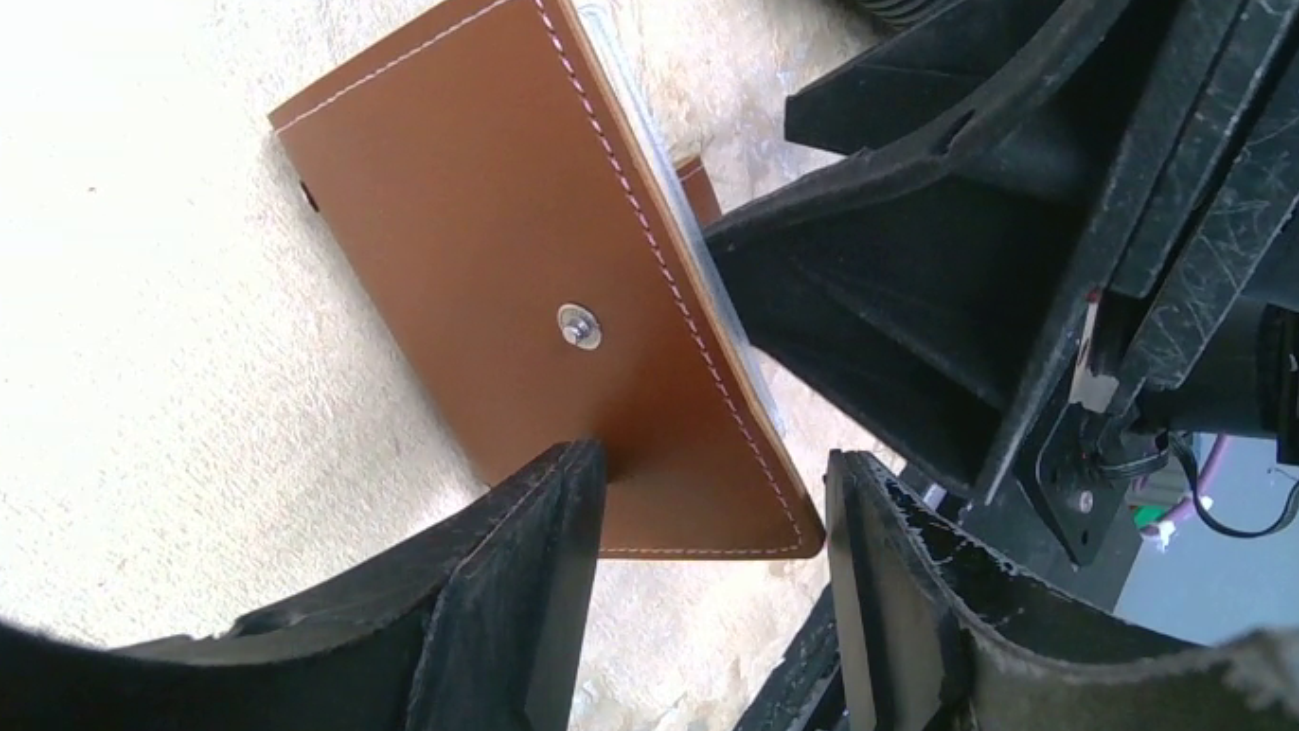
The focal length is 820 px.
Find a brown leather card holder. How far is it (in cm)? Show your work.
Position in the image: (500, 218)
Endpoints: (400, 30), (701, 558)
Span in pixels = √((701 - 400)² + (558 - 30)²) = 608 px
Actual span ≈ 10.3 cm
Distance = focal length × actual span / span in pixels = 820 × 10.3 / 608 = 13.9 cm
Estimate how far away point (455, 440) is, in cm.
18.3
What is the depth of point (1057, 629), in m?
0.072
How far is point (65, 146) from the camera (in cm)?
13.7
